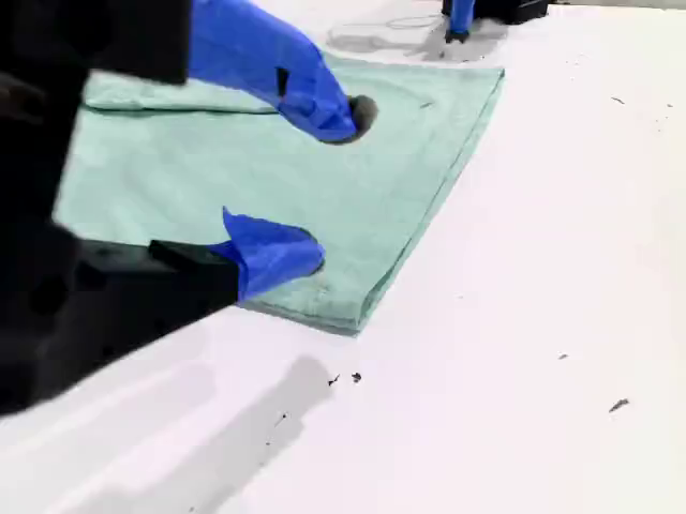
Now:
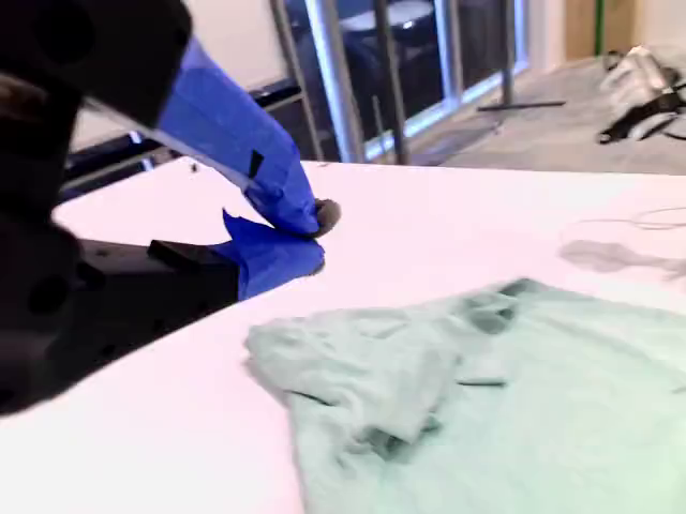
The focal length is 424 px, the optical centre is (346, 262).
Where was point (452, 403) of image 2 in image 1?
[224, 126]
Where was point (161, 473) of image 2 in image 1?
out of view
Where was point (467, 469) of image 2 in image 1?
[235, 158]
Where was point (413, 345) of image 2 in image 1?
[185, 94]
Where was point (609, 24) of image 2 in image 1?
out of view
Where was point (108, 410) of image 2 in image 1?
out of view
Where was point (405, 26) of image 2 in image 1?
out of view
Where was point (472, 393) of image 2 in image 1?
[243, 120]
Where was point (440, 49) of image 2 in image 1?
out of view
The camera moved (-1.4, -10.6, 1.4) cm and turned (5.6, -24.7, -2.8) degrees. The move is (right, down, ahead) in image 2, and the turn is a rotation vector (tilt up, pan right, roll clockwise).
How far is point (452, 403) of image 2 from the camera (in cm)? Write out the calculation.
Same point in image 1: (224, 126)
Lens distortion: small
With the camera's turn undone = (224, 126) rotated by (-5.6, 24.7, 2.8) degrees = (417, 173)
Disparity in y = 173 - 403 = -230 px
Pixels from centre = 173 - 262 = -89 px
Depth = (focal length × move down - pixels from centre × move ahead) / disparity = (424 × (-10.6) - (-89) × 1.4) / (-230) = (-4494.4 - (-124.6)) / (-230) = -4369.8 / (-230) = 19.0 cm
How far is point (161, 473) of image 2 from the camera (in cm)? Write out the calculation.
Same point in image 1: out of view, so can't triangulate
Depth ≈ 20.1 cm
